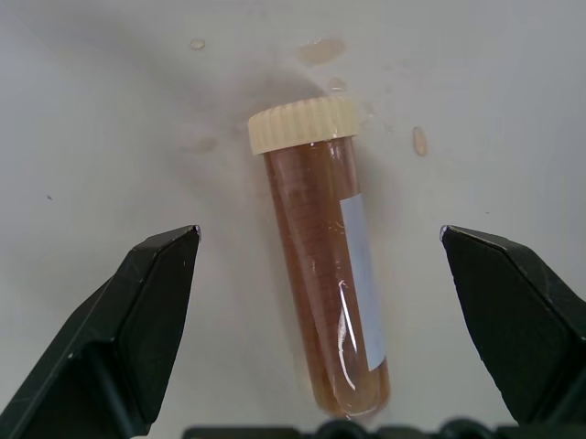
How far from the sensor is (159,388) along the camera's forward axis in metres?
0.074

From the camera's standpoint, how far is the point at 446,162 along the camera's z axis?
138mm

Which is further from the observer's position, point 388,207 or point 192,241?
point 388,207

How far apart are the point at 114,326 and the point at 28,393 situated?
0.014m

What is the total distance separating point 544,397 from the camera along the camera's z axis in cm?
6.5

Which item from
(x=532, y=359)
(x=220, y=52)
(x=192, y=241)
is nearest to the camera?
(x=532, y=359)

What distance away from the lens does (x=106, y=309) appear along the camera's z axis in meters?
0.064

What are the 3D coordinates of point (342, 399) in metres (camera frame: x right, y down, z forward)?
(0.018, 0.062, 0.125)

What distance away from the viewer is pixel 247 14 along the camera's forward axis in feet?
0.415

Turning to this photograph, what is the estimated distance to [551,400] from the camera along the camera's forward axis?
6.4cm

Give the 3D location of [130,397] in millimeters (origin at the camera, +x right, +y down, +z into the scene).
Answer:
(-29, 32, 65)

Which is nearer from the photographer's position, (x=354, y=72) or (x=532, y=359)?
(x=532, y=359)

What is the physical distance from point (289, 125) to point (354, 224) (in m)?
0.037

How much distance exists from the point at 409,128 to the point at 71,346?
0.125m

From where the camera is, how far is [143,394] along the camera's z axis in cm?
6.7

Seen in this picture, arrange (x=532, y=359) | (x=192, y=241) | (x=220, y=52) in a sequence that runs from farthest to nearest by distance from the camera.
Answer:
(x=220, y=52), (x=192, y=241), (x=532, y=359)

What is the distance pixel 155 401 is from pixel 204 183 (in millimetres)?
79

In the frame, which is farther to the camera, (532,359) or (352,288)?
(352,288)

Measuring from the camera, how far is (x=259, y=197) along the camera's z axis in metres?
0.135

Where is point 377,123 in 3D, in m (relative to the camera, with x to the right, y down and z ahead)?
(0.032, -0.037, 0.135)

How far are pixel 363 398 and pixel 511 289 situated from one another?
72 mm

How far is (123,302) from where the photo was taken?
65 mm
